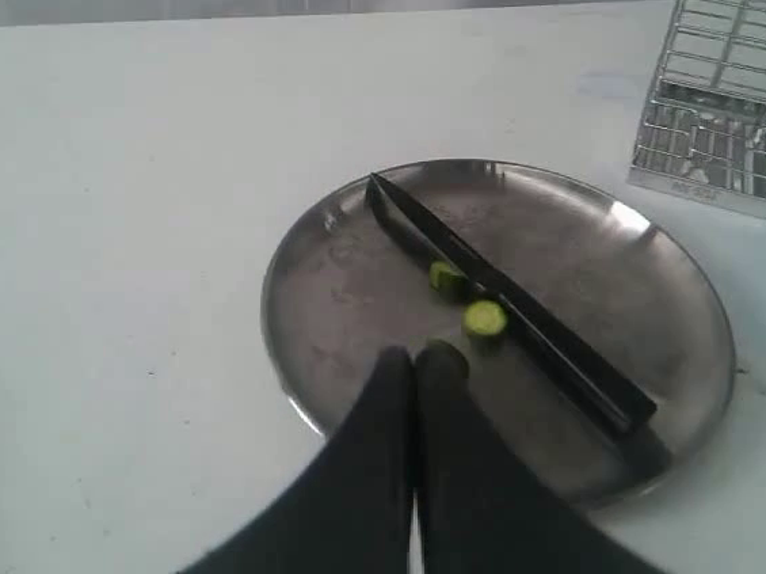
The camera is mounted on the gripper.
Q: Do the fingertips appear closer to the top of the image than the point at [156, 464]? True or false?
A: true
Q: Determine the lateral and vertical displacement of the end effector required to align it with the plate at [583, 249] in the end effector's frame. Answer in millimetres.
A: 113 mm to the right; 97 mm down
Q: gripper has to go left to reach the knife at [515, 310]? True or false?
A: false
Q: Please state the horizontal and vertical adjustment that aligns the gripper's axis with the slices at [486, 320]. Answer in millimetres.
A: 43 mm to the right; 109 mm down
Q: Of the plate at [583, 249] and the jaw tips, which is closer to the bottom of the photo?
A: the jaw tips
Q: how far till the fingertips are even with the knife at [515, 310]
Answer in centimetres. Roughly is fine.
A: 23 cm
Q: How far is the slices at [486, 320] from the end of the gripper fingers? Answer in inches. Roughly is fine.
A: 10 in
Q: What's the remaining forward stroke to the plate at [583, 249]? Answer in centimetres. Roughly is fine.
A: 29 cm
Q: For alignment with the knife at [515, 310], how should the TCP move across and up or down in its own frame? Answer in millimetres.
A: 59 mm to the right; 105 mm down
